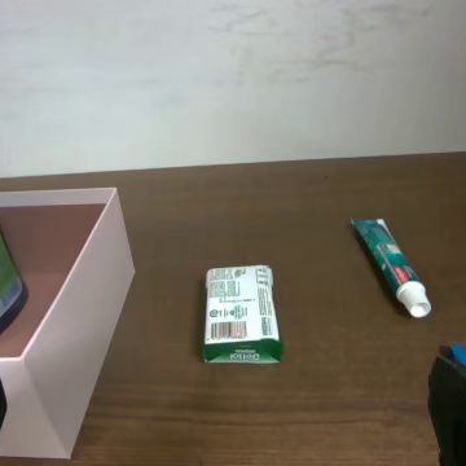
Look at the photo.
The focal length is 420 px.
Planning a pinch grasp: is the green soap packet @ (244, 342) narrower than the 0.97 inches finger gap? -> no
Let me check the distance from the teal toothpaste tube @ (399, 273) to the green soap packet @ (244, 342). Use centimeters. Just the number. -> 15.1
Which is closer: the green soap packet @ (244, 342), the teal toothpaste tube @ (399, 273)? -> green soap packet
